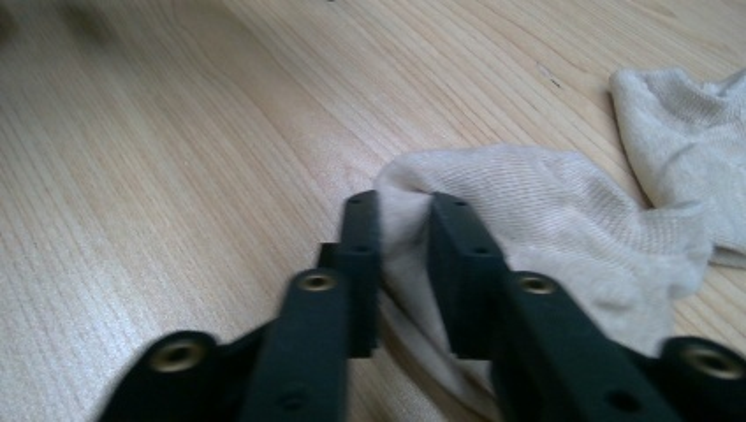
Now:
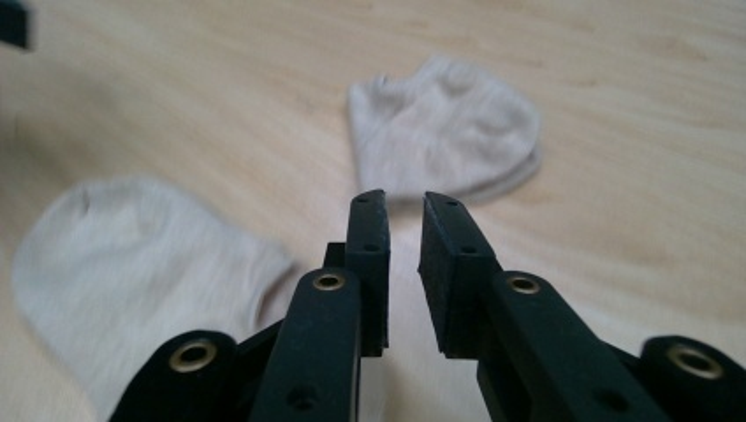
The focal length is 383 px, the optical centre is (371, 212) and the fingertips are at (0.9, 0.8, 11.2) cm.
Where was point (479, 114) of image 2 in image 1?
out of view
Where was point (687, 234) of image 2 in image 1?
out of view
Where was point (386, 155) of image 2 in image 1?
[712, 181]
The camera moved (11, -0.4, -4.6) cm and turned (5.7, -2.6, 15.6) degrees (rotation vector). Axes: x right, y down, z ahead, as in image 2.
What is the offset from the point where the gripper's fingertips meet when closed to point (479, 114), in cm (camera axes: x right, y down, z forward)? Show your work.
Same point in image 1: out of view, so can't triangulate
Estimated depth ≈ 17.7 cm
Right of the camera = (x - centre x) * depth / focal length = (479 - 371) * 17.7 / 383 = 5.0 cm
Down from the camera = (y - centre y) * depth / focal length = (114 - 212) * 17.7 / 383 = -4.5 cm
Offset = (right, down, depth) - fingertips = (5.0, -4.5, 17.7) - (0.9, 0.8, 11.2) = (4.1, -5.3, 6.5) cm
Would closing now pinch that exact spot? no
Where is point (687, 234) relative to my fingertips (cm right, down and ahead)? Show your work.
Same point in image 1: out of view, so can't triangulate
Estimated depth ≈ 16.0 cm
Right of the camera = (x - centre x) * depth / focal length = (687 - 371) * 16.0 / 383 = 13.2 cm
Down from the camera = (y - centre y) * depth / focal length = (234 - 212) * 16.0 / 383 = 0.9 cm
Offset = (right, down, depth) - fingertips = (13.2, 0.9, 16.0) - (0.9, 0.8, 11.2) = (12.3, 0.1, 4.8) cm
Would closing now pinch that exact spot? no
